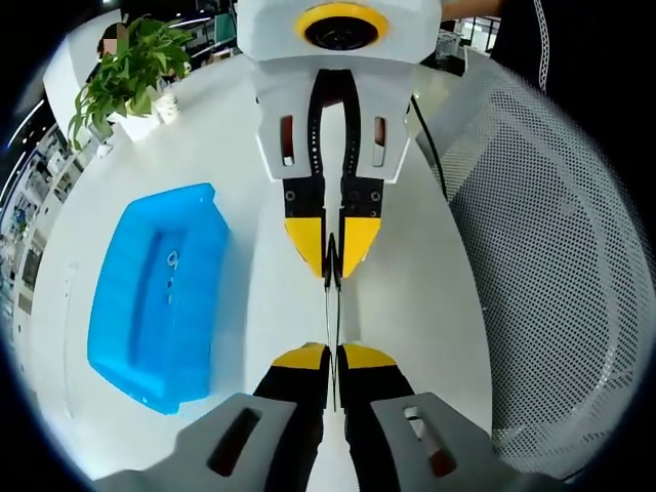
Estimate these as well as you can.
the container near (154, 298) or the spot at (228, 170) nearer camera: container near (154, 298)
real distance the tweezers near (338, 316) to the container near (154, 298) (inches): 6.8
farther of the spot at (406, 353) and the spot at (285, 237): spot at (285, 237)
